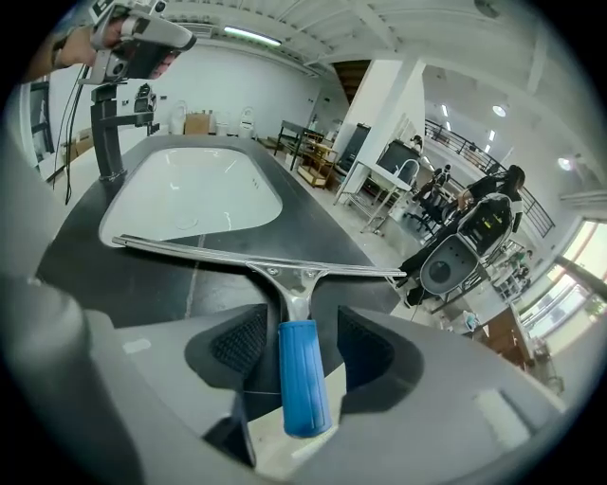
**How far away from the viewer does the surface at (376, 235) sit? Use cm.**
196.2 centimeters

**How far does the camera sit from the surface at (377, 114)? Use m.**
2.127 meters

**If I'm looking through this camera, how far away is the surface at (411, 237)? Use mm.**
1701 millimeters

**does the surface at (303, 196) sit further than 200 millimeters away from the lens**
Yes

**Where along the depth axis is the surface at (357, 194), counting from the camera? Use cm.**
228.3 centimeters

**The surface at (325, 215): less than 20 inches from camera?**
Yes

